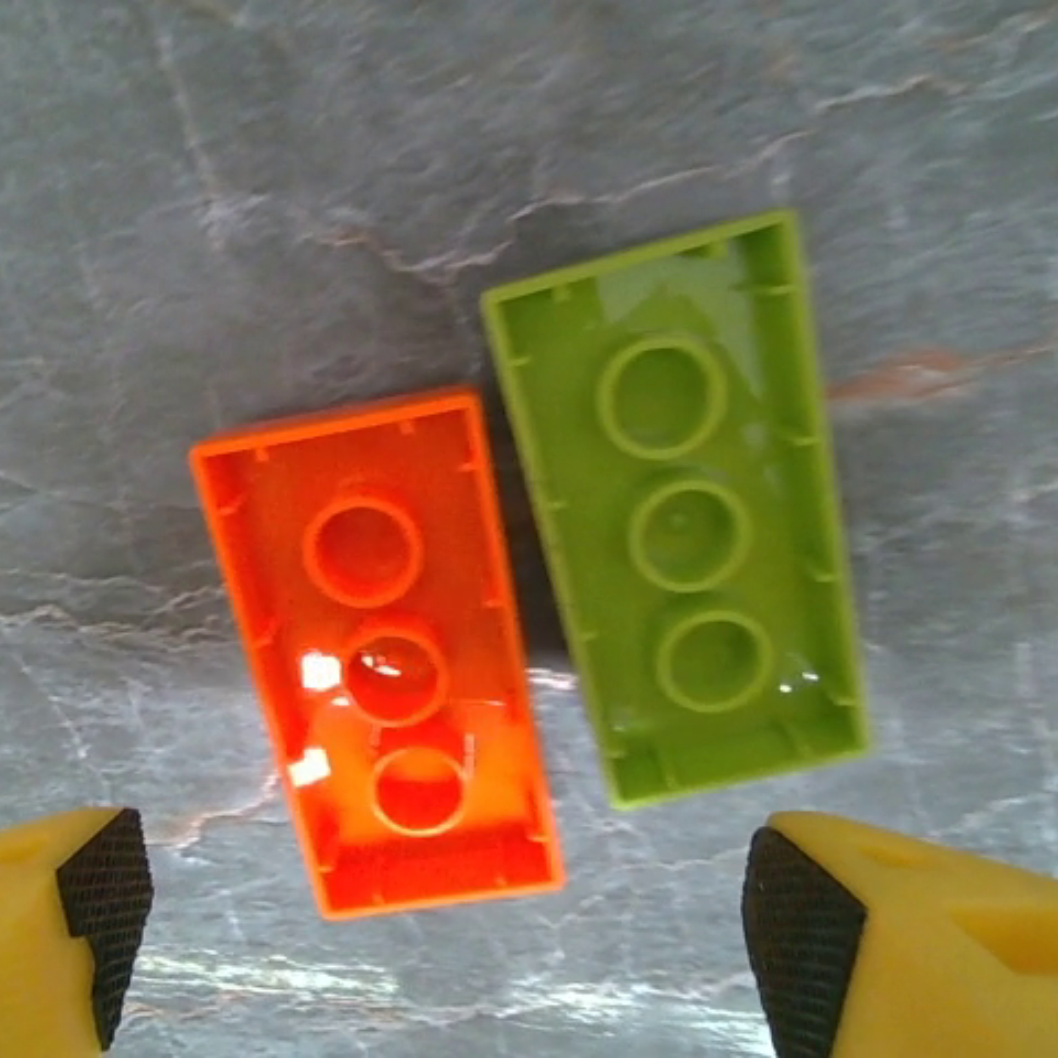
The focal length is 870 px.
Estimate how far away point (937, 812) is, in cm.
12.1
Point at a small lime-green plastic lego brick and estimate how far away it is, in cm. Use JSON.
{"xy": [657, 364], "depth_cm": 9.4}
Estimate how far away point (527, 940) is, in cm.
12.9
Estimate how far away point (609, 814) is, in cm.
12.2
